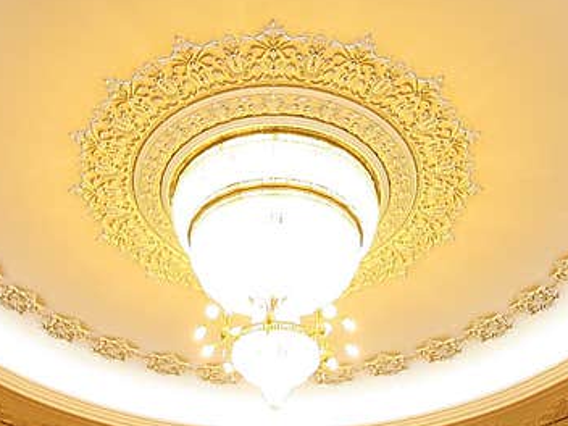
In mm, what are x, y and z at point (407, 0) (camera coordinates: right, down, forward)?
(654, -1123, 5490)

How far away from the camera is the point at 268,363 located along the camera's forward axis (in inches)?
205

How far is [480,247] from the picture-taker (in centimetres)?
695

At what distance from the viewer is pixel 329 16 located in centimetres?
558

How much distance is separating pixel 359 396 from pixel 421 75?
10.9ft

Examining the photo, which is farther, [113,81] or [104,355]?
[104,355]

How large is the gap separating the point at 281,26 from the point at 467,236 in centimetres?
206

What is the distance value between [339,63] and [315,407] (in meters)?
3.53

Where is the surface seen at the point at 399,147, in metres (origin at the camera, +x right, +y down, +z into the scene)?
(0.68, -0.39, 6.19)

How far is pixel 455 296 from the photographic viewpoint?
7.35 meters

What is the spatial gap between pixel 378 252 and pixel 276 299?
5.34ft

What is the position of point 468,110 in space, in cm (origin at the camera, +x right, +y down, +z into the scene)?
(106, -59, 606)

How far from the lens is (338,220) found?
5.76 meters

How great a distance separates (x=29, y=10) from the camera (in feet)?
17.8

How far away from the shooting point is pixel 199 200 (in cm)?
593

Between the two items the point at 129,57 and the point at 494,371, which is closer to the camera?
the point at 129,57

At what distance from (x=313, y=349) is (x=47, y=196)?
214cm

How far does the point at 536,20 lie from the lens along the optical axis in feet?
18.3

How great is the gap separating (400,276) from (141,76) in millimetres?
2387

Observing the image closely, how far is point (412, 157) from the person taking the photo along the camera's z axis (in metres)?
6.27

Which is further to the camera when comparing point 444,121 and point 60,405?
point 60,405
